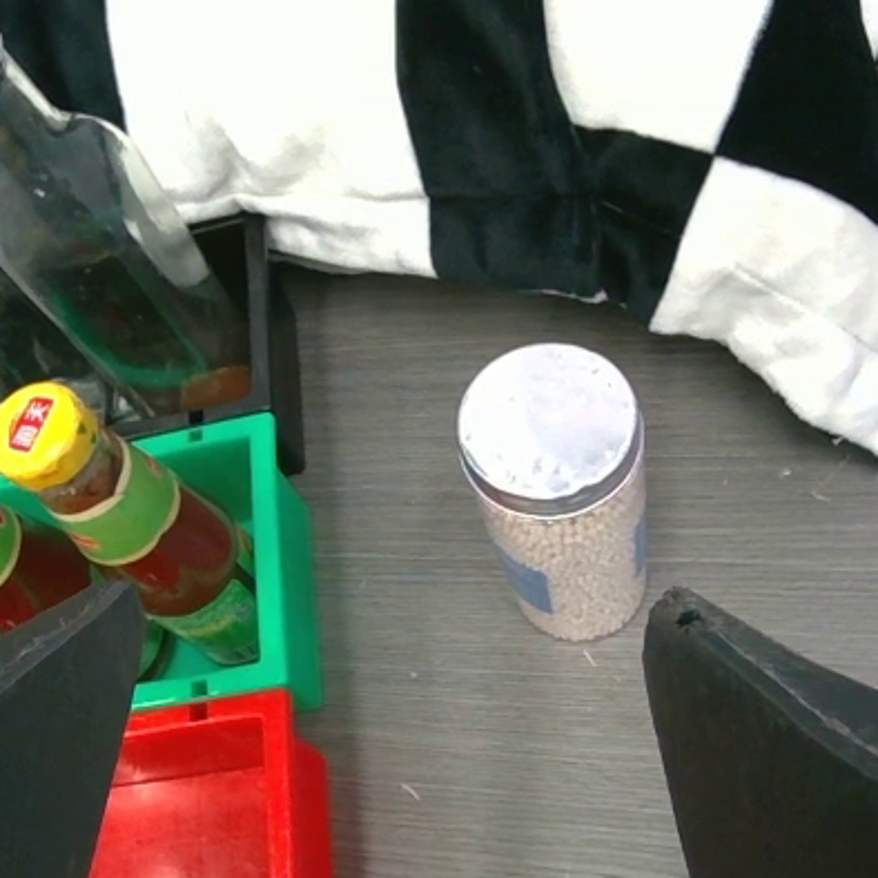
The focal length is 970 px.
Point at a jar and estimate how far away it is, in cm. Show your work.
Location: (549, 402)
Edge pixels: (478, 496), (645, 488)
Apparent size = sqrt((645 - 478)**2 + (496 - 488)**2) = 167 px
Physical size ~ 5.5 cm
Depth = focal length * physical size / apparent size = 970 * 5.5 / 167 = 31.9 cm
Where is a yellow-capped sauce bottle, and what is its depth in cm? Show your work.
Location: (148, 529)
Edge pixels: (96, 563), (177, 480)
Apparent size = sqrt((177 - 96)**2 + (563 - 480)**2) = 116 px
Physical size ~ 4.0 cm
Depth = focal length * physical size / apparent size = 970 * 4.0 / 116 = 33.4 cm
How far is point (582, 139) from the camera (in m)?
0.377
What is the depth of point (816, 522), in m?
0.418
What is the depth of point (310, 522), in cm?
47.5
